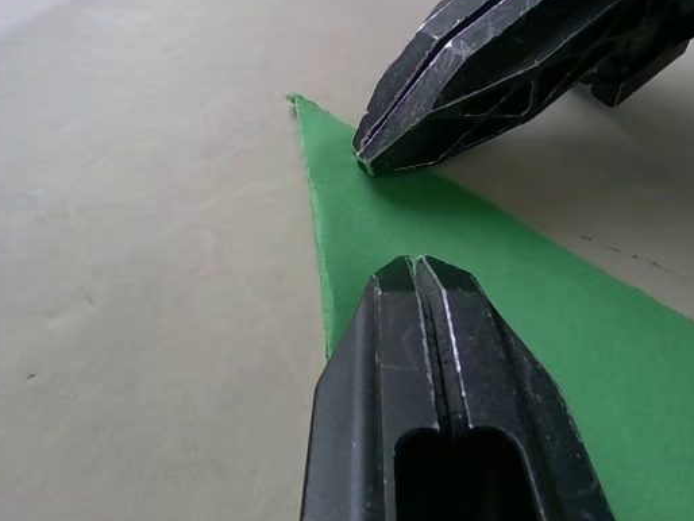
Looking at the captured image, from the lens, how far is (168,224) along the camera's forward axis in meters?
0.11

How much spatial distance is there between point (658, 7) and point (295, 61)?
0.294 feet

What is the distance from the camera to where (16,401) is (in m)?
0.09

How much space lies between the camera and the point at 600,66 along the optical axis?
124 millimetres

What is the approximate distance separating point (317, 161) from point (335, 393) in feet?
0.23

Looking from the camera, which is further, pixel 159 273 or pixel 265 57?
pixel 265 57

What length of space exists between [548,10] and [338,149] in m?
0.05

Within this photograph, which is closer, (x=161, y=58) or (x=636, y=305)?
(x=636, y=305)

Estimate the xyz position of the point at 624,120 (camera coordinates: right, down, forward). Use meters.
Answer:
(0.073, -0.037, 0.135)

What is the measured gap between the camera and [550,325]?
0.10m

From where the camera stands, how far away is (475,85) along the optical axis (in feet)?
0.34

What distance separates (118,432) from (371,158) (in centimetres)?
7.0

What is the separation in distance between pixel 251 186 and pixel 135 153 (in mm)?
30

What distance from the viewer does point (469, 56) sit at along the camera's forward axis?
0.10 m

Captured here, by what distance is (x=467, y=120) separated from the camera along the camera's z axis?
110 mm

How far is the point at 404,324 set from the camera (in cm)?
6.9

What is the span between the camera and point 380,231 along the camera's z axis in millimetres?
112

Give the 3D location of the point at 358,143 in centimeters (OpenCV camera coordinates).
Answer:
(0.3, -2.6, 11.8)

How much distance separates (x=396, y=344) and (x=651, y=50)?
0.11 meters

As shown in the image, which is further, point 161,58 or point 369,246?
point 161,58

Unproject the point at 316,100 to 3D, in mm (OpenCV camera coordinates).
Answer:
(-8, -41, 136)
